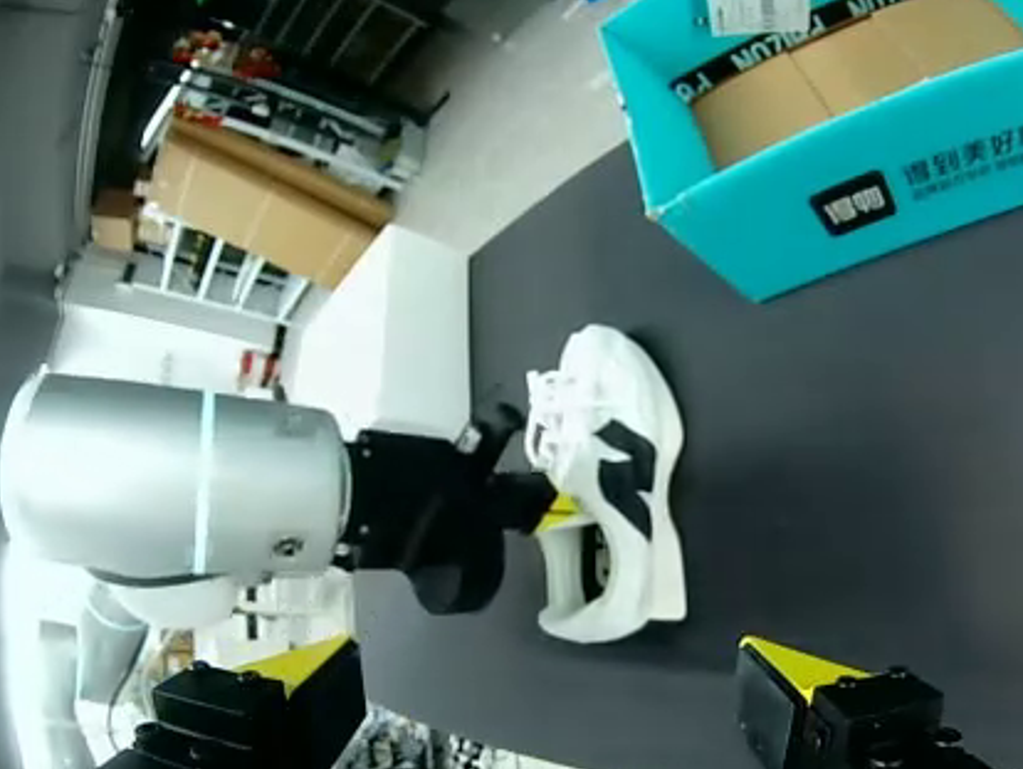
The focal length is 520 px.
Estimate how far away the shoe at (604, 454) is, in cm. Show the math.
Physical size ≈ 27.6 cm
Edge pixels: (602, 327), (607, 639)
Apparent size = √((607 − 602)² + (639 − 327)²) = 312 px
Depth = focal length × physical size / apparent size = 520 × 27.6 / 312 = 46.0 cm
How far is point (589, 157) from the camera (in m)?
1.86
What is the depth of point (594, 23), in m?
2.02
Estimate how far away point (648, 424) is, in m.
0.44
